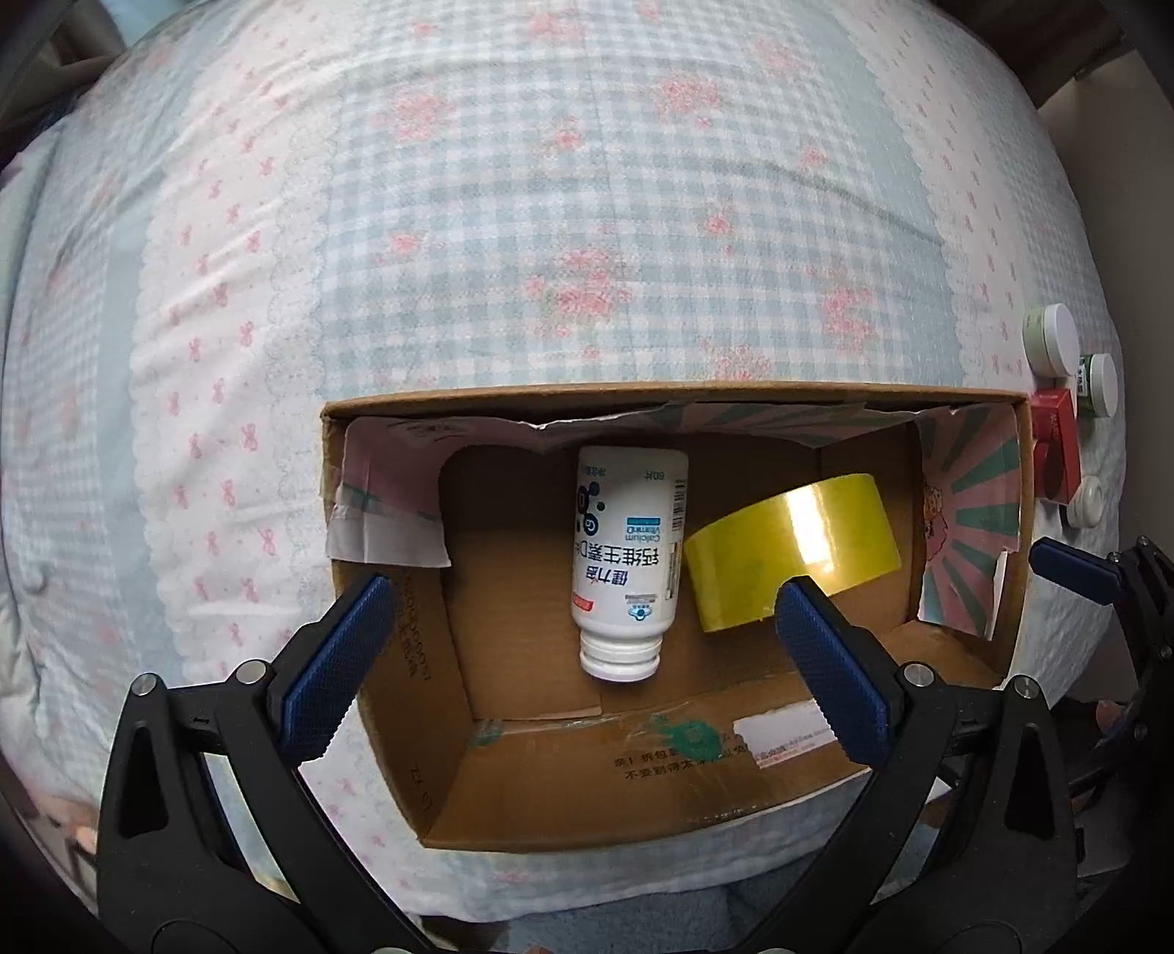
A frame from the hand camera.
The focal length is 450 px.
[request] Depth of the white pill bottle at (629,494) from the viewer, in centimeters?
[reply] 18.1
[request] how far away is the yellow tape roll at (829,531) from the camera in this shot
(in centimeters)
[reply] 16.1
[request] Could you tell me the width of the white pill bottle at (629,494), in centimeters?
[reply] 4.6
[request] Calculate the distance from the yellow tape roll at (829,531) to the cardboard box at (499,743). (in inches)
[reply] 7.4
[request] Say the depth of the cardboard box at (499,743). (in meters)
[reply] 0.195
